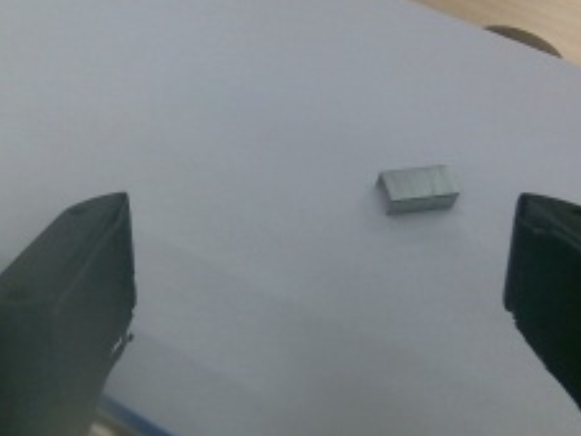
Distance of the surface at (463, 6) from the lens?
11.5 inches
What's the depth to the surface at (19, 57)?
8.2 inches
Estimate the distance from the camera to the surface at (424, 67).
8.9 inches
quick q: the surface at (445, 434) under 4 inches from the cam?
no
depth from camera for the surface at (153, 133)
7.6 inches
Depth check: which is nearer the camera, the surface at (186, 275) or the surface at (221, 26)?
the surface at (186, 275)
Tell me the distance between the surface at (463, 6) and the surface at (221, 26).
5.5 inches
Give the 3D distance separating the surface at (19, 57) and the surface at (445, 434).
7.8 inches
